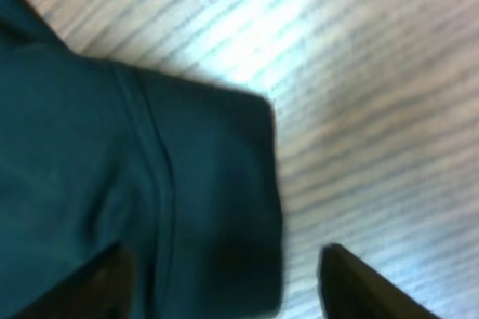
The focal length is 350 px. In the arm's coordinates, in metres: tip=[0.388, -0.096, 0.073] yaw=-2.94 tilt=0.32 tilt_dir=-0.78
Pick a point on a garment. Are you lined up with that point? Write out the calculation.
Garment: at (63, 155)
Spot straight below the gripper: (253, 180)
Error right in the image ≈ -0.100 m
Error up in the image ≈ 0.008 m
Image right, in the arm's axes = (cos(yaw), sin(yaw)) = (cos(-2.94), sin(-2.94)) = (-0.980, -0.200)
Image up, in the arm's axes = (-sin(yaw), cos(yaw)) = (0.200, -0.980)
Move = error right × image right + error up × image up = -0.100 × (-0.980, -0.200) + 0.008 × (0.200, -0.980) = (0.100, 0.012) m
Target = tip + move = (0.388, -0.096) + (0.100, 0.012) = (0.488, -0.084) m
Distance to move = √(0.100² + 0.012²) = 0.101 m
Lined up (within 0.02 m)? 0.101 ≥ 0.02, so no
